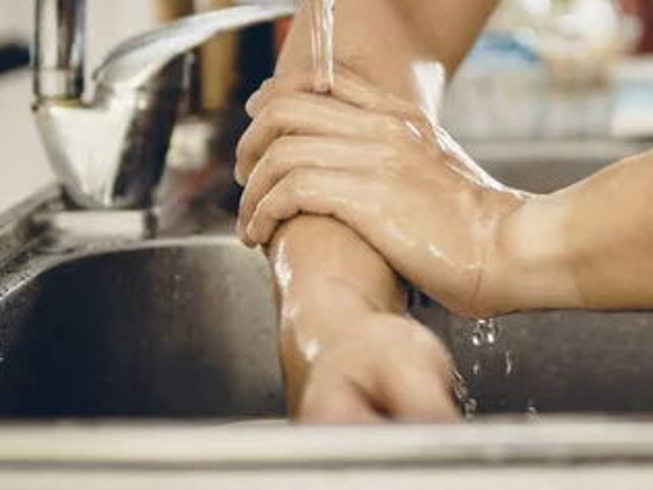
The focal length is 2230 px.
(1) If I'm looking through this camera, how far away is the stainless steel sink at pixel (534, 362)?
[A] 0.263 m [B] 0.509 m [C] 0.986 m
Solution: [C] 0.986 m
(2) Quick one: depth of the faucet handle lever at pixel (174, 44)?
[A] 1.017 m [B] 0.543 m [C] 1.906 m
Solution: [A] 1.017 m
